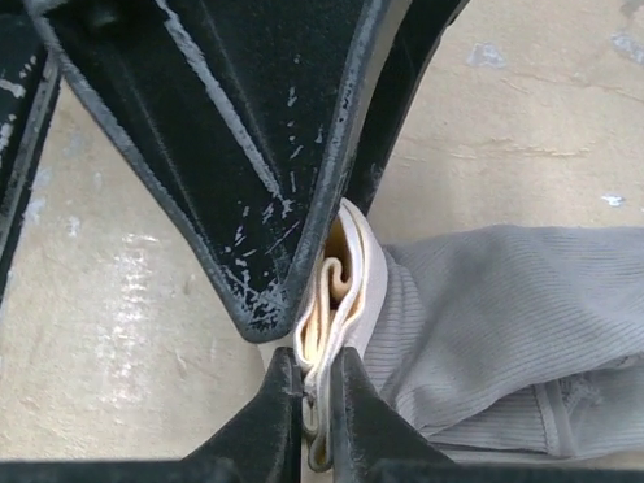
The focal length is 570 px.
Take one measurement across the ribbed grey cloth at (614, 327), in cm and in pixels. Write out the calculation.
Actual size: about 7.8 cm
Edge pixels: (613, 229), (616, 451)
Size in pixels = sqrt((616 - 613)^2 + (451 - 229)^2) = 222 px
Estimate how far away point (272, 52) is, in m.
0.099
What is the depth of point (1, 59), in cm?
22.9
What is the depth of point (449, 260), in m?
0.189
